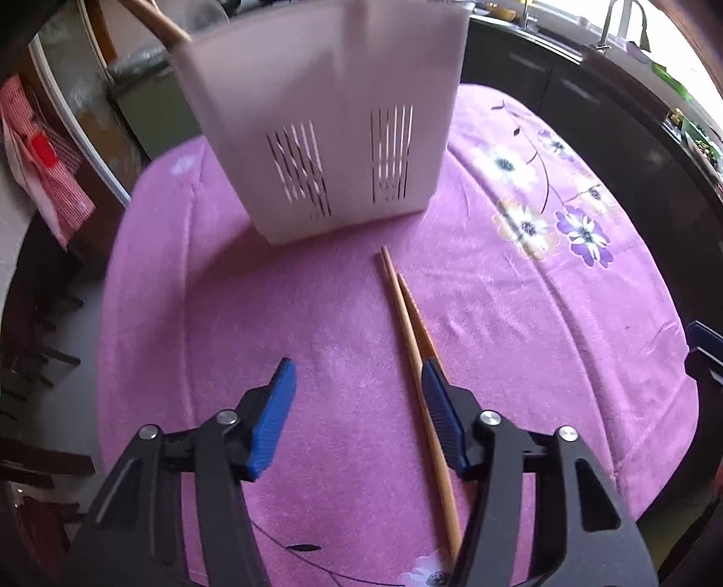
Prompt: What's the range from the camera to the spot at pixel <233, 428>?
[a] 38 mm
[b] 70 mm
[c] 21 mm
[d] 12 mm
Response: b

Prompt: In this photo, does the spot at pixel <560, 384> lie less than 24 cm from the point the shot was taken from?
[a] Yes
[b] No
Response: a

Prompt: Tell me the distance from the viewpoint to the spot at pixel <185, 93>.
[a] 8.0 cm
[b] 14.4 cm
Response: a

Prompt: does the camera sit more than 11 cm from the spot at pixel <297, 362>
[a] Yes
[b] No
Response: a

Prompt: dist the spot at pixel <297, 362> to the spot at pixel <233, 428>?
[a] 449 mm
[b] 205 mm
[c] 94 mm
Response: c

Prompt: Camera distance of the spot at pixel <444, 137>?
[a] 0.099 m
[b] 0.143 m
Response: b

